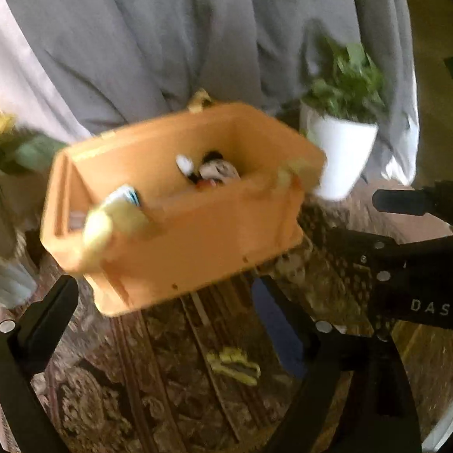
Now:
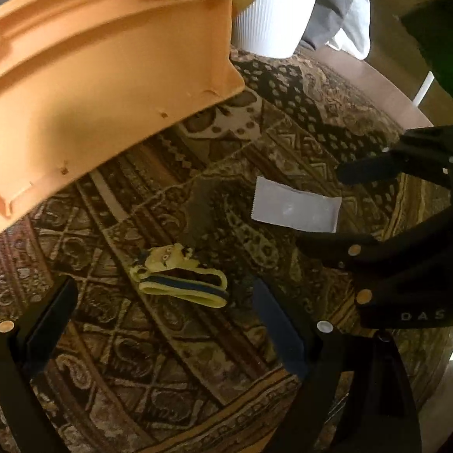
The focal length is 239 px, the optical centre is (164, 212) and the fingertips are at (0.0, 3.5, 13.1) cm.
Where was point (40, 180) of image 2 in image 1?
[157, 288]
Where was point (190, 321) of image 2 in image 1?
[234, 390]
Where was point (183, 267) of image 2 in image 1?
[240, 361]
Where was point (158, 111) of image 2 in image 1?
[241, 256]
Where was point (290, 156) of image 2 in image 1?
[320, 296]
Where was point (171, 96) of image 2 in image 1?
[252, 247]
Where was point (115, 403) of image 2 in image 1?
[173, 429]
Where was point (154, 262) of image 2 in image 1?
[225, 356]
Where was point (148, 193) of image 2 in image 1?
[226, 313]
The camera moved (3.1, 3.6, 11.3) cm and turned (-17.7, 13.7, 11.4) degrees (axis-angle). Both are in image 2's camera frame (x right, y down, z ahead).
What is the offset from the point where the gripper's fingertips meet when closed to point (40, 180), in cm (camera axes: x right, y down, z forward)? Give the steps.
In image 1: (157, 288)
Lens distortion: too large to triangulate
Depth ≈ 17.1 cm
Right of the camera ≈ -9.9 cm
Down from the camera ≈ -2.5 cm
From the fingertips = (right, down, depth) - fingertips = (-9.9, -2.5, 17.1) - (0.0, 3.5, 13.1) = (-9.9, -6.0, 4.0) cm
Between the fingers? no
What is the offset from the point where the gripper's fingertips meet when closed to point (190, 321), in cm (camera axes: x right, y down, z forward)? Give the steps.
In image 1: (234, 390)
Lens distortion: too large to triangulate
Depth ≈ 13.5 cm
Right of the camera ≈ 1.6 cm
Down from the camera ≈ 6.7 cm
From the fingertips = (right, down, depth) - fingertips = (1.6, 6.7, 13.5) - (0.0, 3.5, 13.1) = (1.6, 3.2, 0.4) cm
Between the fingers? no
